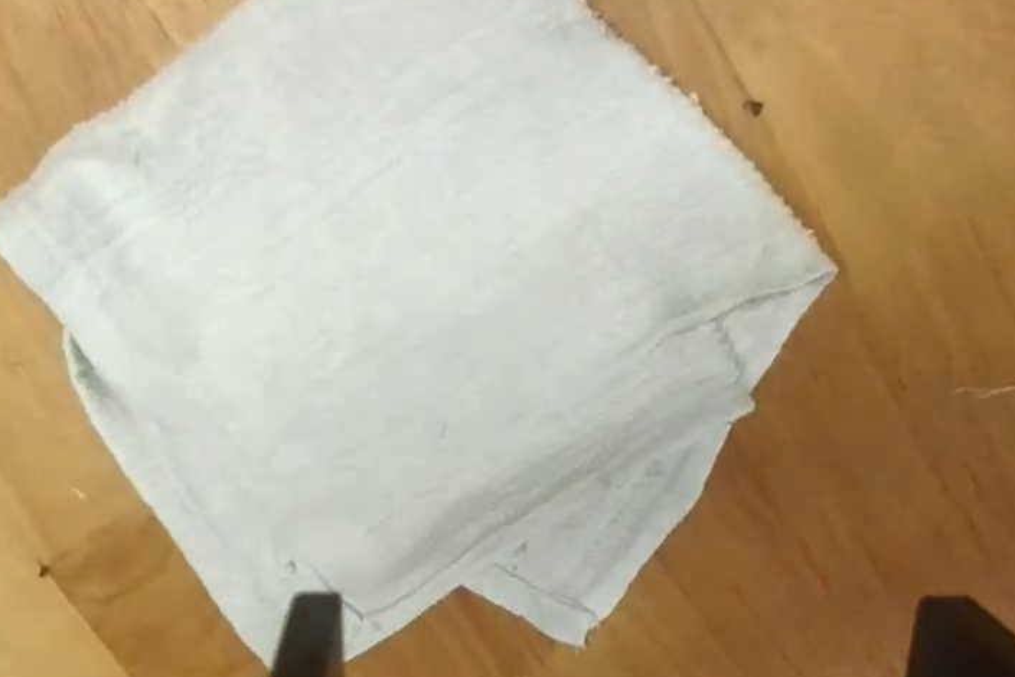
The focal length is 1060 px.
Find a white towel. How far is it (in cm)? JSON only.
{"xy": [428, 274], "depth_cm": 34.7}
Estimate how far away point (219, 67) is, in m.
0.339
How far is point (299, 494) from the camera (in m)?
0.372
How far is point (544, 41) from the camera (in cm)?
32.7
